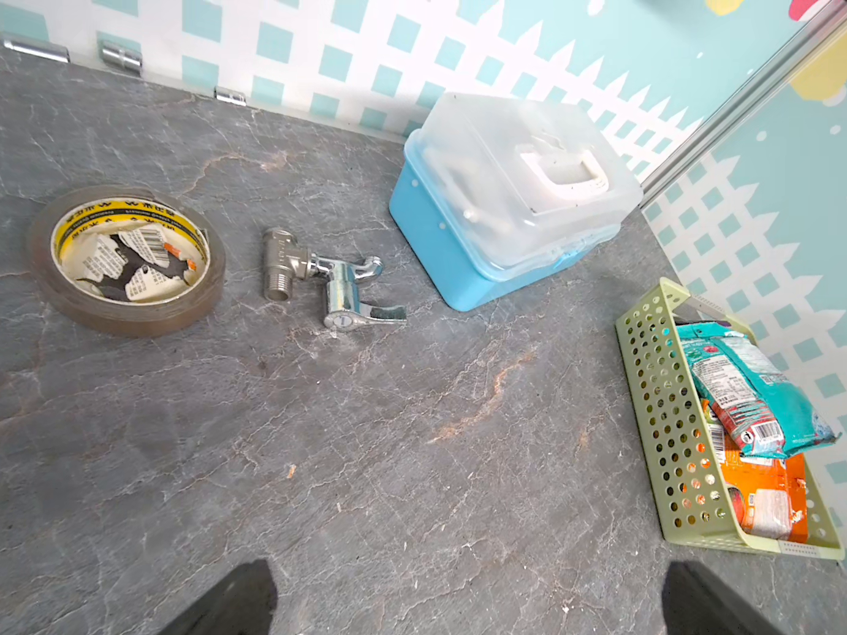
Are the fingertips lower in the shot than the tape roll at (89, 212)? Yes.
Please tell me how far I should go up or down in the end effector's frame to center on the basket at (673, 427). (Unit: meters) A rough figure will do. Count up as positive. -0.18
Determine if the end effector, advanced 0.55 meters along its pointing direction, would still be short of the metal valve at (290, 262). No.
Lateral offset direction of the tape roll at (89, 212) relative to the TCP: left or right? left
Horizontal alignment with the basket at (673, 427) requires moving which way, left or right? right
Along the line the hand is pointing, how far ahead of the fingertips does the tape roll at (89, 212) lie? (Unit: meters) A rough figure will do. 0.21
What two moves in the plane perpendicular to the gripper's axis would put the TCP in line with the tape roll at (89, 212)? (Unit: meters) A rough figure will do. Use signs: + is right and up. [-0.24, 0.05]
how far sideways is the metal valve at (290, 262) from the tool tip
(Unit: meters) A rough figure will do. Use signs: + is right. -0.13
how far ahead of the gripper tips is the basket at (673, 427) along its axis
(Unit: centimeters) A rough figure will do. 31
